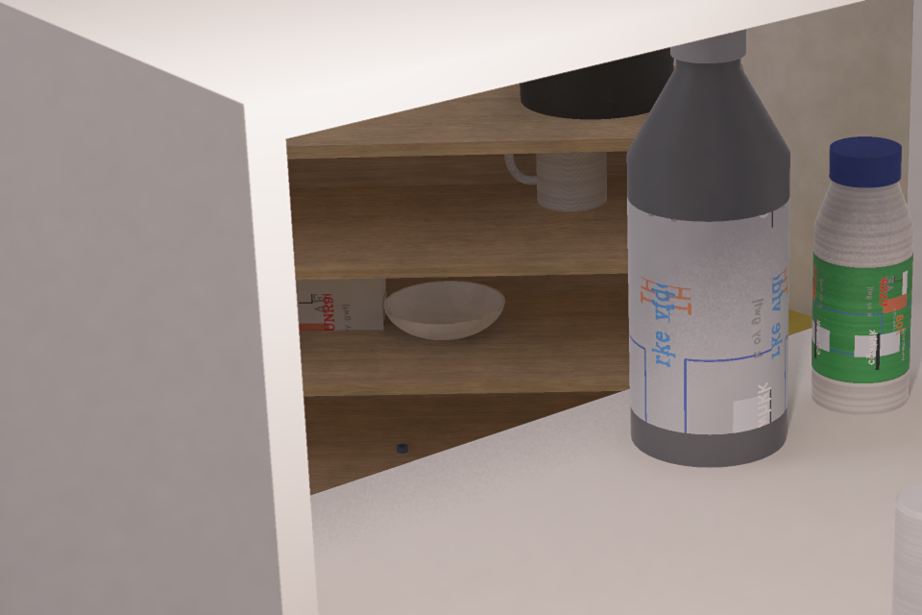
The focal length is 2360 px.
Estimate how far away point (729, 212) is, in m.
0.933
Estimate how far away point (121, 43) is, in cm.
61.9
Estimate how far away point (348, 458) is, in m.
2.669
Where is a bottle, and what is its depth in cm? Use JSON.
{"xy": [862, 282], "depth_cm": 99.3}
